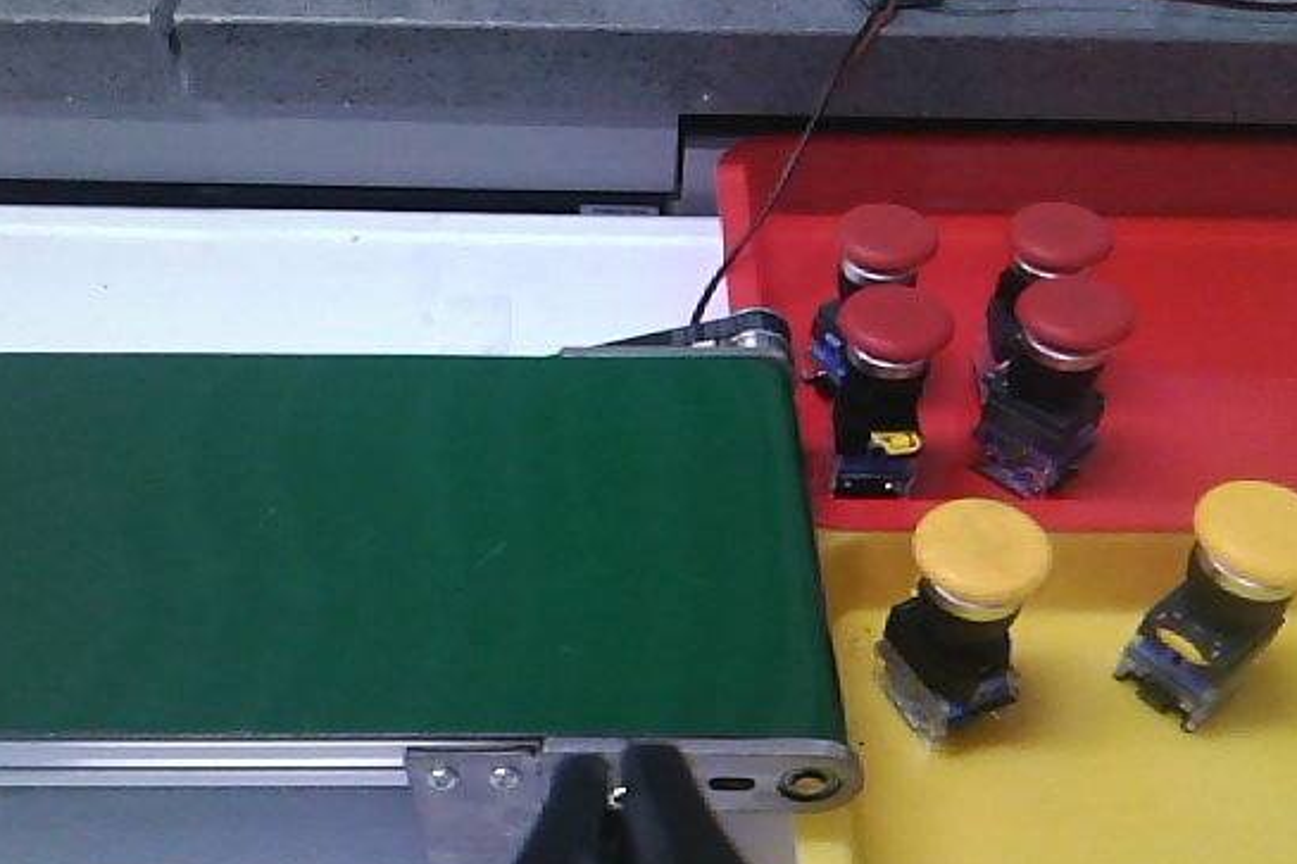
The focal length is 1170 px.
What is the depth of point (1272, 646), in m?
0.395
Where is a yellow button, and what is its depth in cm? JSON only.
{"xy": [979, 548], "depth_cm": 32.4}
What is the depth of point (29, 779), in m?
0.297
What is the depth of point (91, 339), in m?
0.511
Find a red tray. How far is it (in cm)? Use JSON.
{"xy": [1248, 258], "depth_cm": 54.9}
